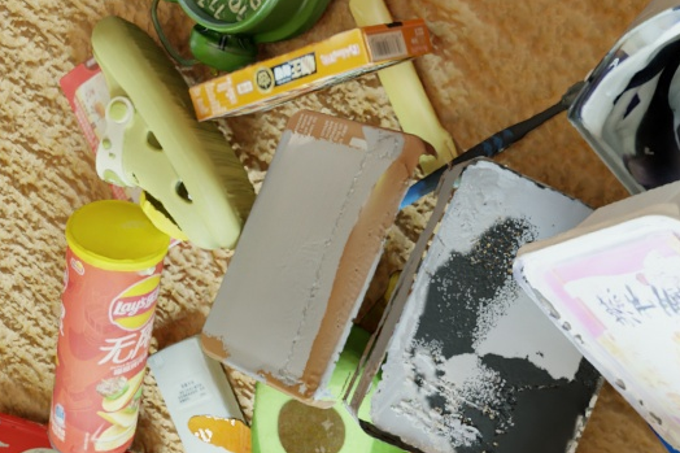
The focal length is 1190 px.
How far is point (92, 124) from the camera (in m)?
0.888
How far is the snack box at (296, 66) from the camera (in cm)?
78.7
